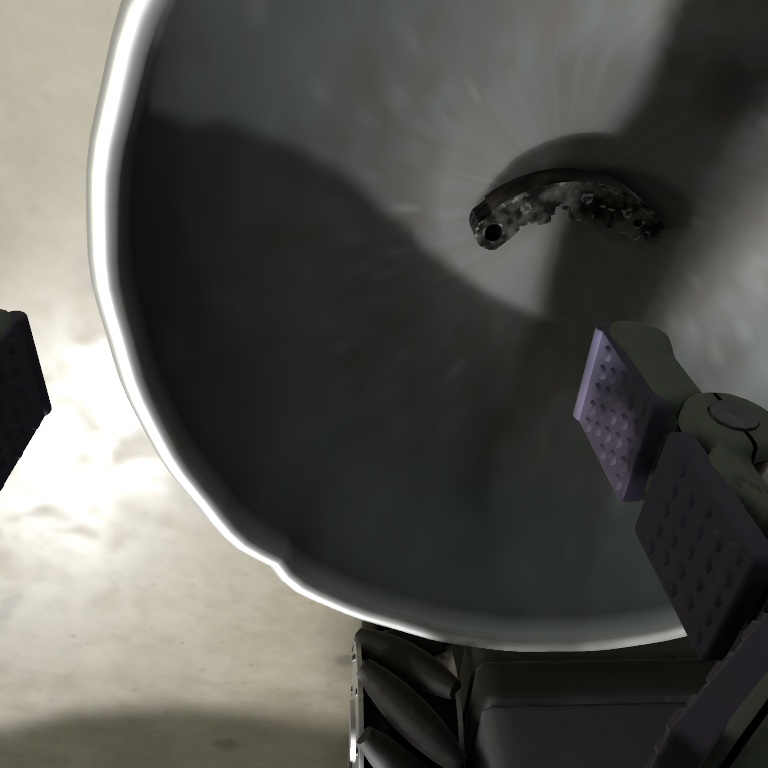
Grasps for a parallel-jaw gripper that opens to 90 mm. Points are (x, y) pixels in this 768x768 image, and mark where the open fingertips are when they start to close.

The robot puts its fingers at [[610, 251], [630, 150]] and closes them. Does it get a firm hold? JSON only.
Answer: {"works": true}

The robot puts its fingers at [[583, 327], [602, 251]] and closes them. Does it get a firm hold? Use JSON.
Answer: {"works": false, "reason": "misses"}

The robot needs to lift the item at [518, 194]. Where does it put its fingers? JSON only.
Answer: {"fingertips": [[560, 234], [574, 143]]}

